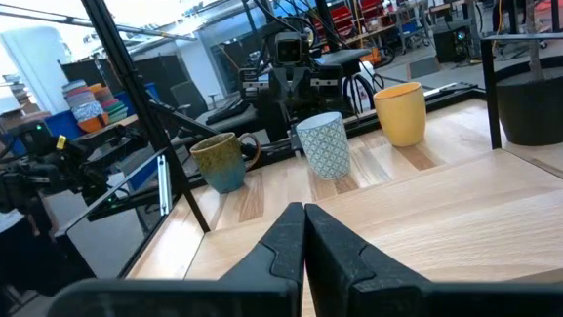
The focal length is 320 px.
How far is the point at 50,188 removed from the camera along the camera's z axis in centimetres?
74.0

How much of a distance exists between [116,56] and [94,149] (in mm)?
379

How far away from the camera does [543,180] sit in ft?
1.153

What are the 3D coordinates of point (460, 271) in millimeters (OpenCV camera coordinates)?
(158, 100, 278)

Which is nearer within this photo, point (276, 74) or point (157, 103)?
point (276, 74)

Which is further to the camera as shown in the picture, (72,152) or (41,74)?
(41,74)

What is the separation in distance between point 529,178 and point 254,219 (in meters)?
0.402

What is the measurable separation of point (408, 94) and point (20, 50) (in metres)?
3.877

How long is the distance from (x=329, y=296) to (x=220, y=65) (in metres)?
5.457

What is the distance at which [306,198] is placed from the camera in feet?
1.906

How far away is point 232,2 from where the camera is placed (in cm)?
488.1

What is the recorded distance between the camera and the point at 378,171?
1.916ft

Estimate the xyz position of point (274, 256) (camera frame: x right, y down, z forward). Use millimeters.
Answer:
(-1, 21, 68)

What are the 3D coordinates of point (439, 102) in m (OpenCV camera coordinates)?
(0.397, -0.139, 0.798)

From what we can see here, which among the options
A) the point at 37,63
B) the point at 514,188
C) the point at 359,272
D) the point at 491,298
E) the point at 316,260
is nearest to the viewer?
the point at 491,298

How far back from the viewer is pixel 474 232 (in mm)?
315

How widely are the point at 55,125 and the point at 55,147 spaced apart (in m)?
2.409

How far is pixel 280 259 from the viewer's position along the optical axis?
2.61 inches

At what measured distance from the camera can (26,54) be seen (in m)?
3.114

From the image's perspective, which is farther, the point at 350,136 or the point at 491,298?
the point at 350,136

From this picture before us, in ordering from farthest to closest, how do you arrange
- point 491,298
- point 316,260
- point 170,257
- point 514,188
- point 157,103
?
point 157,103 → point 170,257 → point 514,188 → point 316,260 → point 491,298

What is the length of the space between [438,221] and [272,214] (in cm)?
29.4

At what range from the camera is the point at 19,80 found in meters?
3.049
